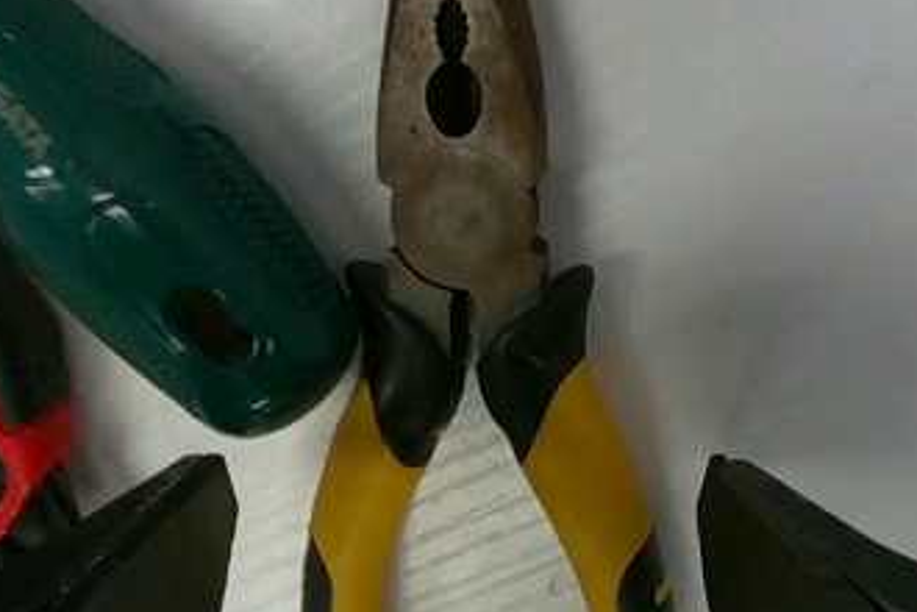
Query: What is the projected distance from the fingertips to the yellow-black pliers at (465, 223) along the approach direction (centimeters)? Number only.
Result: 1.9
